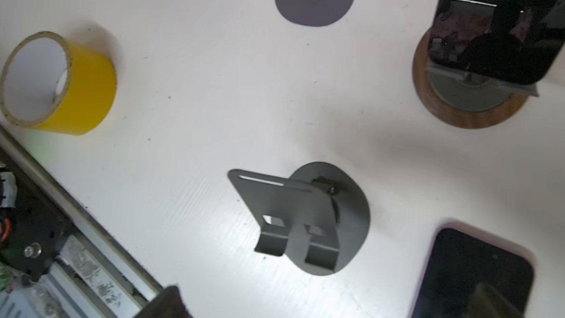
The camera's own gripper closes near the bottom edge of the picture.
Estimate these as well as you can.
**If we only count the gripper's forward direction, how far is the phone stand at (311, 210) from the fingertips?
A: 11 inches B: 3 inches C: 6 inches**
B

